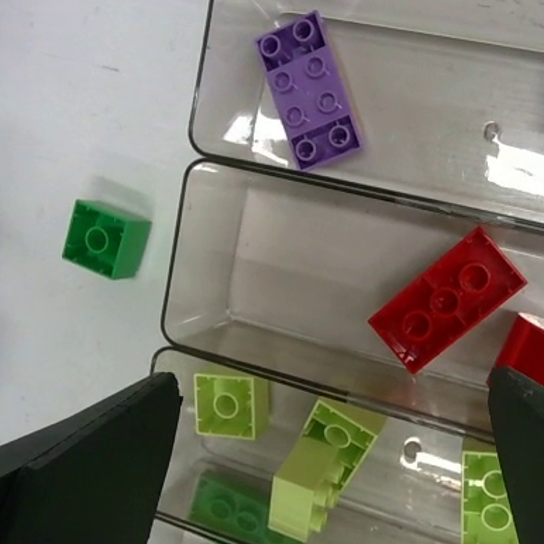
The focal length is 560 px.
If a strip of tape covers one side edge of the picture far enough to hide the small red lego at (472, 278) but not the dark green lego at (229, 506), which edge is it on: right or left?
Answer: right
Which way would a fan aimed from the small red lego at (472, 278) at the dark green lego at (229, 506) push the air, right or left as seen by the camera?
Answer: left
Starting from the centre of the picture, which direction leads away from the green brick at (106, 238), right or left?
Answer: right
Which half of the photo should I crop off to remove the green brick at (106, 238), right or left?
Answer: left
